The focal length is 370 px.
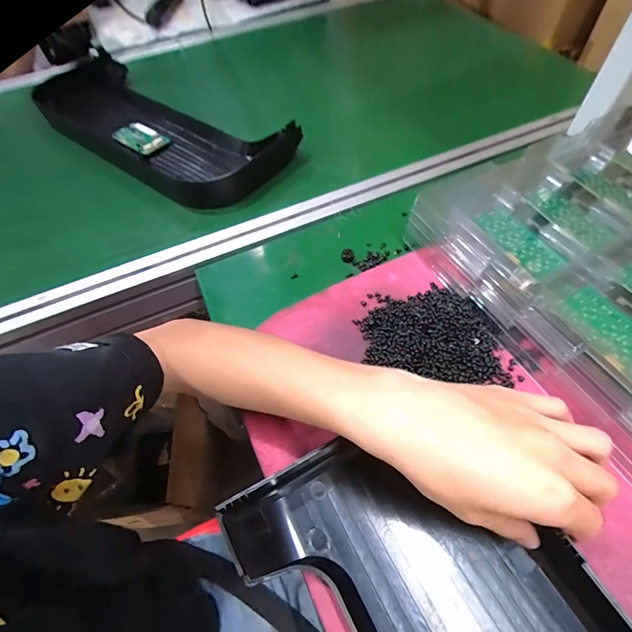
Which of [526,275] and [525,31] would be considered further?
[525,31]

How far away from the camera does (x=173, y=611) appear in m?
0.344

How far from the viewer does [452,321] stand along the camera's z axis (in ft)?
1.129

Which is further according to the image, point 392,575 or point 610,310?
point 610,310

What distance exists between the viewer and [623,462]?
0.280 metres

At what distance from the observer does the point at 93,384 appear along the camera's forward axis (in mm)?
251

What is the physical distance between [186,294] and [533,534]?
1.387 ft

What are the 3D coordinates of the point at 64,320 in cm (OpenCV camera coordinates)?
(-29.7, 0.5, 43.2)

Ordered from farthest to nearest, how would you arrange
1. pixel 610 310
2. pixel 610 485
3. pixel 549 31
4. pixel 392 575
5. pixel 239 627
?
pixel 549 31, pixel 239 627, pixel 610 310, pixel 392 575, pixel 610 485

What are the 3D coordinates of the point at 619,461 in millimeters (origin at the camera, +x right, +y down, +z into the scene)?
(234, 112, 282)

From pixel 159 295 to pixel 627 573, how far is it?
500 millimetres

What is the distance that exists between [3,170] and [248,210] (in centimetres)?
46.7

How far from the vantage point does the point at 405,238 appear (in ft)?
1.372

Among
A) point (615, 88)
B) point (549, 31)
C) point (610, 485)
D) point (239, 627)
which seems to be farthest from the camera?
point (549, 31)

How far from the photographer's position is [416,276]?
387 mm

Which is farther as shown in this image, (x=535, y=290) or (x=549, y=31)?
(x=549, y=31)

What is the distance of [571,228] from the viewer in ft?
1.195

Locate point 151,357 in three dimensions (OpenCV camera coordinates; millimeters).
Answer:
(-127, 32, 283)

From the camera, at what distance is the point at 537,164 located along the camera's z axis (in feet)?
1.332

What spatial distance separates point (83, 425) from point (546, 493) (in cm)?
27.2

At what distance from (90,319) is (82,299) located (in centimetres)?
3.1

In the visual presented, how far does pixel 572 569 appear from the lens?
26.4 centimetres

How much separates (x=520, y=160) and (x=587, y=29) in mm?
721
